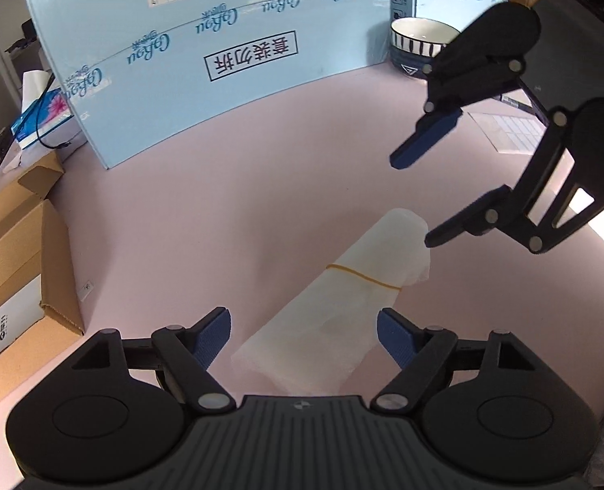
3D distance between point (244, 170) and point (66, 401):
27.1 cm
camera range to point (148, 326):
20.1 cm
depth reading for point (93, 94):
25.7 cm
